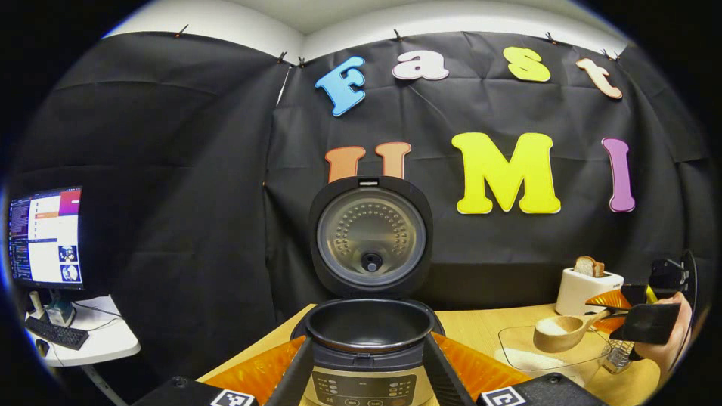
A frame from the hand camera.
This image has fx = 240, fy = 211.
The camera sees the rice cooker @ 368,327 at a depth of 40.4 cm.
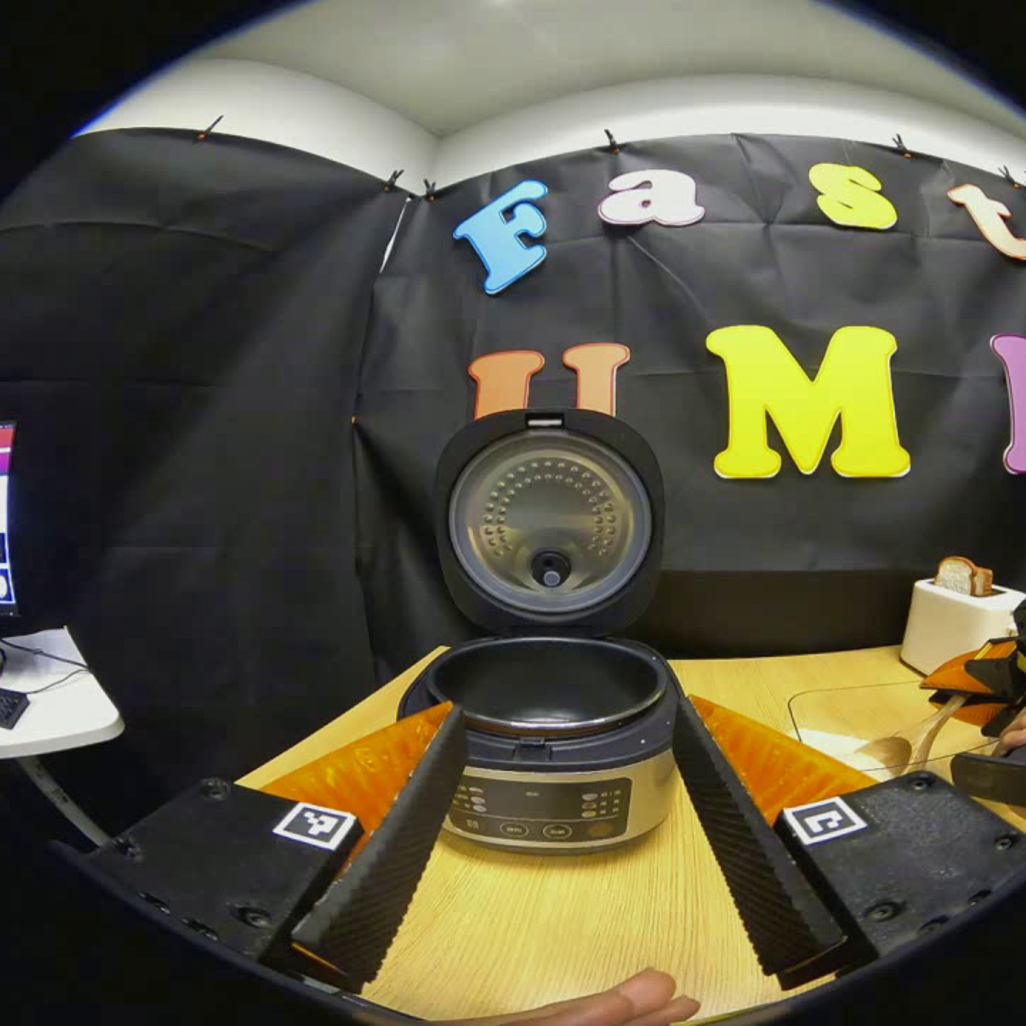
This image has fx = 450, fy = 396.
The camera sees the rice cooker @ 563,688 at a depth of 40.6 cm.
